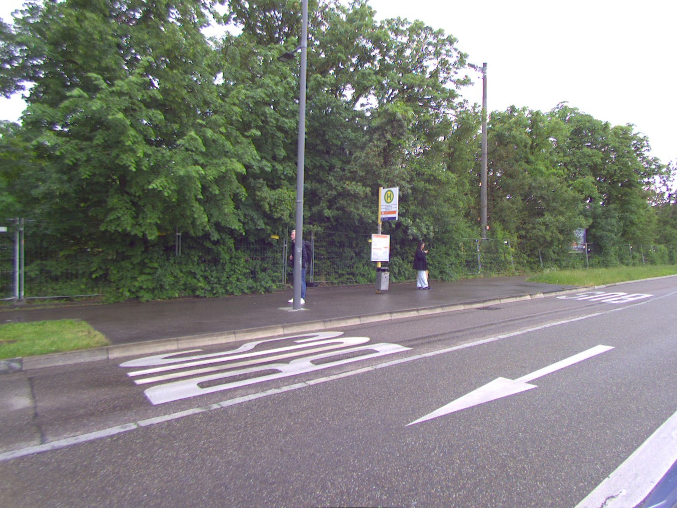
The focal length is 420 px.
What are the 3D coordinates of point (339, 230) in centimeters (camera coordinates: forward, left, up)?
(1907, -8, 102)

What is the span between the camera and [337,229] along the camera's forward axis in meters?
16.7

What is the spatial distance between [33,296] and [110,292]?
1.61 metres

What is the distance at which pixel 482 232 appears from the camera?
79.2 ft

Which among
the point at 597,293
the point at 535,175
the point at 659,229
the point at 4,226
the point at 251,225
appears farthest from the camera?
the point at 659,229

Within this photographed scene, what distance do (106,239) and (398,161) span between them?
10.2 metres

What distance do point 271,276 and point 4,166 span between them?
7470 mm

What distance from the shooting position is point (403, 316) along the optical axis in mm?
10144

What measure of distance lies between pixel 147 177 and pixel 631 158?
1429 inches

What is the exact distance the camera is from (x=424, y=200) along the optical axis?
18524 mm

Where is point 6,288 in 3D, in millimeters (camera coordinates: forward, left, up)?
(10550, 8017, -810)

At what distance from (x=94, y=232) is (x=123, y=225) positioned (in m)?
1.17

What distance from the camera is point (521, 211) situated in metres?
27.2

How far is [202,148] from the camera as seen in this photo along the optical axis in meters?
10.6

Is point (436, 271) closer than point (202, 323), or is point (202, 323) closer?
point (202, 323)

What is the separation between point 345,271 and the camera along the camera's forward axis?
16.1 m

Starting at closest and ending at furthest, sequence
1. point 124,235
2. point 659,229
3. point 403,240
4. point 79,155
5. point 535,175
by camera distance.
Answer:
point 79,155 → point 124,235 → point 403,240 → point 535,175 → point 659,229

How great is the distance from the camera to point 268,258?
14.1 m

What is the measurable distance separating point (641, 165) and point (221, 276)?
1380 inches

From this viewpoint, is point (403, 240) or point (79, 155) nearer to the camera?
point (79, 155)

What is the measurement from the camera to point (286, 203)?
13.3 metres

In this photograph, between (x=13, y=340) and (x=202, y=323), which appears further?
(x=202, y=323)

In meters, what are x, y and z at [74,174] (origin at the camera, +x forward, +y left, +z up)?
(10.03, 6.13, 1.77)
